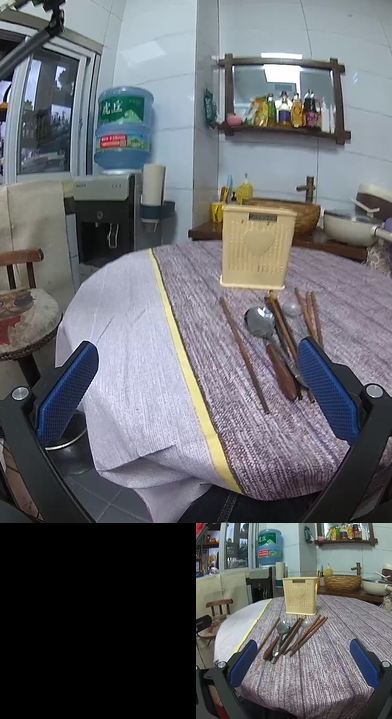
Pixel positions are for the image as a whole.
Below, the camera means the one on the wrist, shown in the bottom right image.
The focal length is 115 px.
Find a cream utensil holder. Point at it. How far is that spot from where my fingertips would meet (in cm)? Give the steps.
Where the fingertips would meet: at (303, 638), depth ≈ 12.9 cm
Cream utensil holder: at (300, 598), depth ≈ 47.1 cm
Ahead = object depth - fingertip depth = 47.1 - 12.9 = 34.2 cm
Right of the fingertips ≈ -0.9 cm
Down from the fingertips ≈ -7.0 cm
Straight-line distance = √(ahead² + right² + down²) = √(34.2² + (-0.9)² + (-7.0)²) = 34.9 cm
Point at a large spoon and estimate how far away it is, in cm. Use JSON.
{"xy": [282, 628], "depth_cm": 34.6}
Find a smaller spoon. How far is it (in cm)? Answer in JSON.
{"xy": [305, 623], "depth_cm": 38.6}
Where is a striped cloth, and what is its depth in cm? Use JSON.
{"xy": [340, 645], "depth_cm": 27.3}
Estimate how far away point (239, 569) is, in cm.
107.5
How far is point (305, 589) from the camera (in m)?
0.450
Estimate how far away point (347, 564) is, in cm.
122.4
